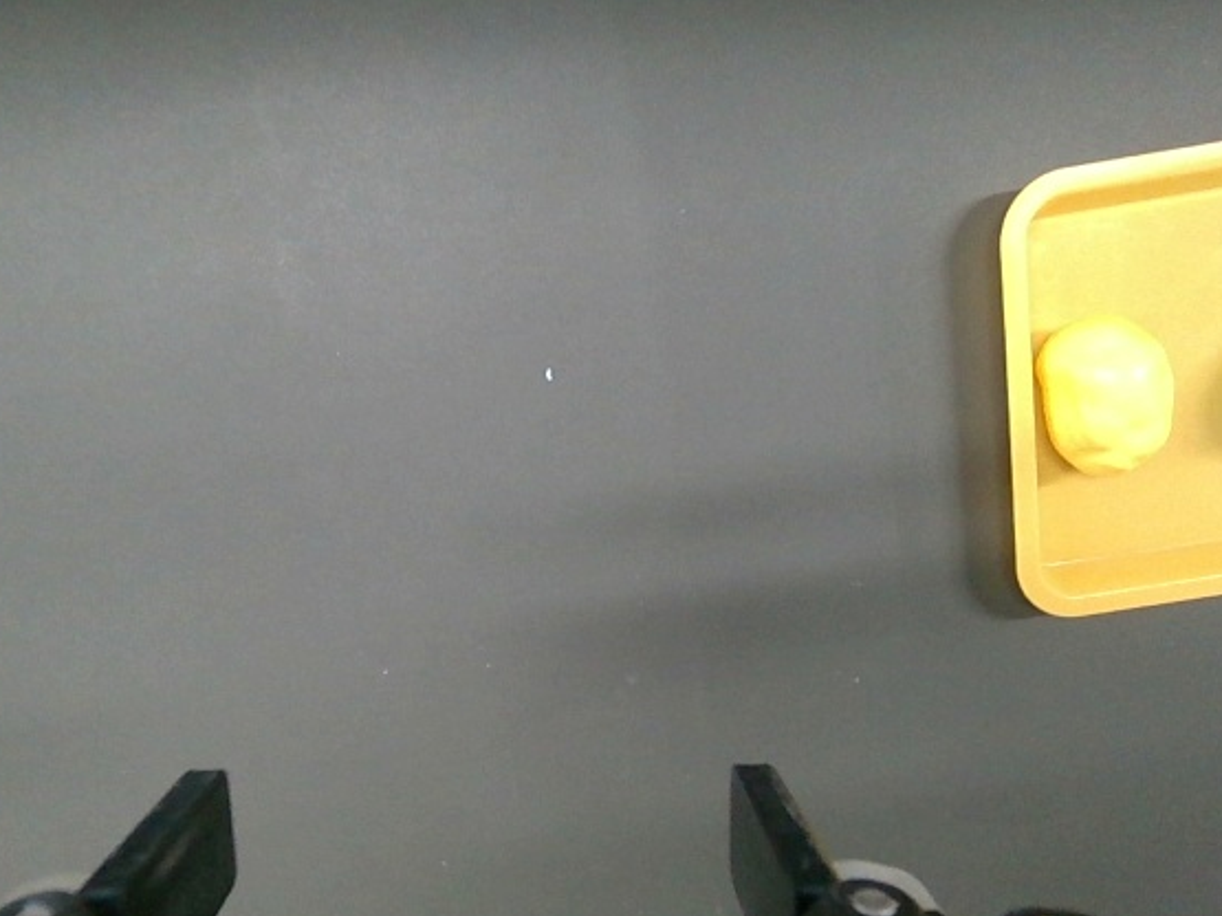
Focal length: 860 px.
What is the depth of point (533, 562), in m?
0.542
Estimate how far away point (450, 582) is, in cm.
54.4
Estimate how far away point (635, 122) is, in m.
0.489
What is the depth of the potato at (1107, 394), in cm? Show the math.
Real span ≈ 8.9 cm
Edges: (1096, 319), (1119, 471)
Apparent span = √((1119 − 1096)² + (471 − 319)²) = 154 px
Depth = focal length × real span ÷ apparent span = 860 × 8.9 ÷ 154 = 49.7 cm
